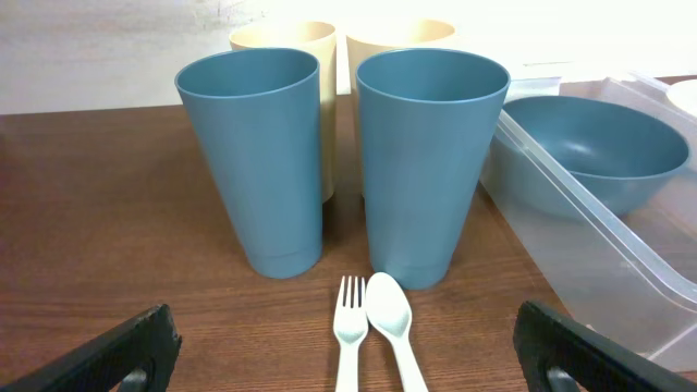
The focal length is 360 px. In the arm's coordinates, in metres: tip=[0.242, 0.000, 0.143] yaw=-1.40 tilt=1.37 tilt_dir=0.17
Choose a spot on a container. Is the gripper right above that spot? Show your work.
Container: pixel (610, 250)
Spot straight below the gripper: below the picture
Gap right in the picture ≈ 0.152 m
Gap up in the picture ≈ 0.088 m
Picture right, in the arm's axes = (cos(yaw), sin(yaw)) = (cos(-1.40), sin(-1.40)) = (0.170, -0.985)
Picture up, in the arm's axes = (-sin(yaw), cos(yaw)) = (0.985, 0.170)
Move = gap right × picture right + gap up × picture up = 0.152 × (0.170, -0.985) + 0.088 × (0.985, 0.170) = (0.113, -0.135) m
Target = tip + move = (0.242, 0.000) + (0.113, -0.135) = (0.355, -0.135) m
Length of the move = √(0.113² + (-0.135)²) = 0.176 m
Lined up (within 0.02 m)? 0.176 ≥ 0.02, so no
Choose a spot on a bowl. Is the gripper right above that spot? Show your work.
Bowl: pixel (594, 143)
Spot straight below the gripper: below the picture
Gap right in the picture ≈ 0.277 m
Gap up in the picture ≈ 0.298 m
Picture right, in the arm's axes = (cos(yaw), sin(yaw)) = (cos(-1.40), sin(-1.40)) = (0.170, -0.985)
Picture up, in the arm's axes = (-sin(yaw), cos(yaw)) = (0.985, 0.170)
Move = gap right × picture right + gap up × picture up = 0.277 × (0.170, -0.985) + 0.298 × (0.985, 0.170) = (0.341, -0.222) m
Target = tip + move = (0.242, 0.000) + (0.341, -0.222) = (0.583, -0.222) m
Length of the move = √(0.341² + (-0.222)²) = 0.407 m
Lined up (within 0.02 m)? 0.407 ≥ 0.02, so no
